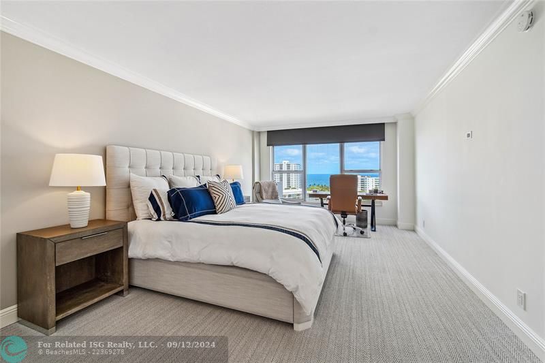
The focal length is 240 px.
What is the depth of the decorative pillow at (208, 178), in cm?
371.5
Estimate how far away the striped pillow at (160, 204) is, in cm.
252.7
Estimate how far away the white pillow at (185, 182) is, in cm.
307.4
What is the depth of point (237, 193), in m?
3.645
